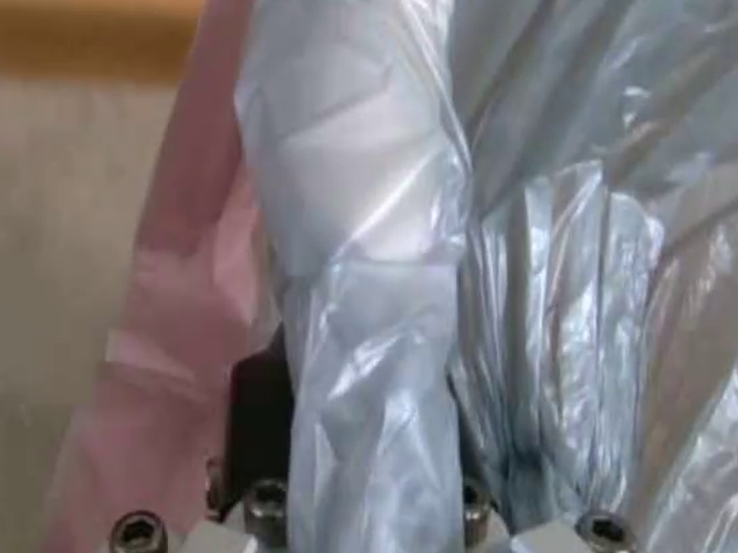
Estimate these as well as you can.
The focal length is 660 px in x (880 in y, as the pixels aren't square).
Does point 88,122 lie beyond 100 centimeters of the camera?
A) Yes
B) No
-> B) No
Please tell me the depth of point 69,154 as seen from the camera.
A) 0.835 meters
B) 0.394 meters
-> B) 0.394 meters
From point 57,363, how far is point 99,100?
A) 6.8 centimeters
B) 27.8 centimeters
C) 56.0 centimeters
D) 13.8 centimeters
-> D) 13.8 centimeters
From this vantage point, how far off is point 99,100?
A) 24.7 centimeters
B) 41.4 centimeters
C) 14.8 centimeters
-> B) 41.4 centimeters
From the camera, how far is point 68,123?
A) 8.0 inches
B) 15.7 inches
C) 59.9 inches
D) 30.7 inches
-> B) 15.7 inches
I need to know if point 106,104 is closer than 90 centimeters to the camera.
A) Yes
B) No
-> A) Yes
